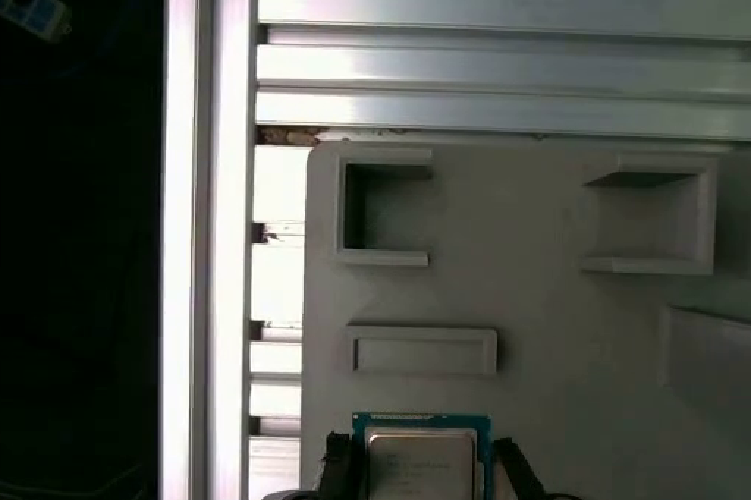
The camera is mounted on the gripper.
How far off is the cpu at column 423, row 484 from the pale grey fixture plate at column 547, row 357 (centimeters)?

About 9.4cm.

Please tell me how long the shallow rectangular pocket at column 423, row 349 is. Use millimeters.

Somewhere around 56mm.

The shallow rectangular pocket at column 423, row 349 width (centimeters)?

1.9cm wide.

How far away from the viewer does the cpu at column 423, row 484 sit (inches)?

Estimated at 6.1in.

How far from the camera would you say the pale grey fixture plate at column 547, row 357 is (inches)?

9.0in, roughly.

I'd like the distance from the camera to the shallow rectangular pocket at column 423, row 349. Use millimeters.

Roughly 221mm from the viewpoint.

